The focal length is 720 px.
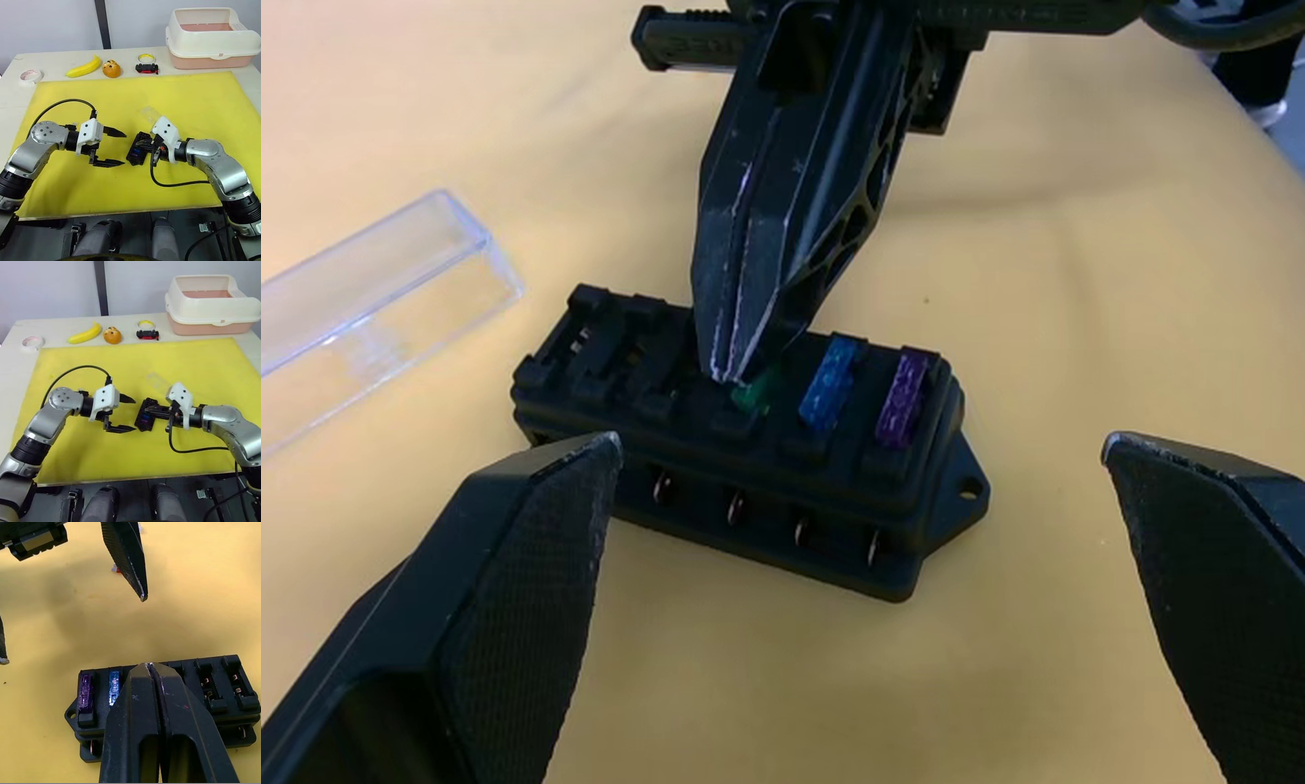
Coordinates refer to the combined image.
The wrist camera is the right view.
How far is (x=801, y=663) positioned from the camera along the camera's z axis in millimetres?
133

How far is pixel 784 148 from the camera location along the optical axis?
0.413 ft

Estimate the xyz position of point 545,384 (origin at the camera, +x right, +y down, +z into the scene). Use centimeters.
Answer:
(-5.0, -0.2, 15.1)

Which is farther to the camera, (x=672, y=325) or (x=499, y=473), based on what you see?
(x=672, y=325)

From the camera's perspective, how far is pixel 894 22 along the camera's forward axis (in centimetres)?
13.0

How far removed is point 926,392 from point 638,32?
0.114 m

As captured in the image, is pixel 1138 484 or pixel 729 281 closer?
pixel 1138 484

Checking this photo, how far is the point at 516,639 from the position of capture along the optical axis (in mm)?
68

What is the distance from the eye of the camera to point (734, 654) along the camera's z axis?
136 mm

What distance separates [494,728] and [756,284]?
3.13 inches

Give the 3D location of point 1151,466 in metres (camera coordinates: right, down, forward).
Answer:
(0.047, 0.009, 0.089)

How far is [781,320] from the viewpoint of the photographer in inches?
4.97

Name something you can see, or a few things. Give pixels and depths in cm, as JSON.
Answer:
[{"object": "purple fuse", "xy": [904, 399], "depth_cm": 13.4}, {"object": "blue fuse", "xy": [833, 383], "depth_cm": 13.8}, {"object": "green fuse", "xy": [754, 399], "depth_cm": 13.9}]

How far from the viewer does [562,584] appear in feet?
0.263

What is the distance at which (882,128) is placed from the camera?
130 mm

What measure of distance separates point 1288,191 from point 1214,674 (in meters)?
0.179

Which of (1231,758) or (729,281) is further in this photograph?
(729,281)
